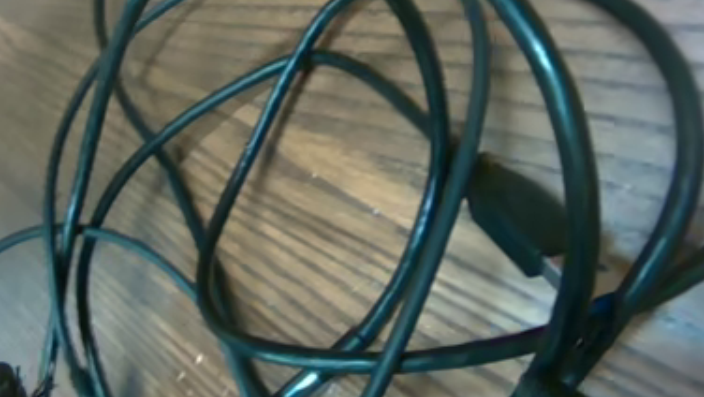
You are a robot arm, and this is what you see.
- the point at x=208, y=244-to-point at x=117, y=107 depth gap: 4.9 centimeters
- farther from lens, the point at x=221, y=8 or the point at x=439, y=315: the point at x=221, y=8
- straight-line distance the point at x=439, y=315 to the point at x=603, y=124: 5.9 centimeters
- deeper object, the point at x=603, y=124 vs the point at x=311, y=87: the point at x=311, y=87
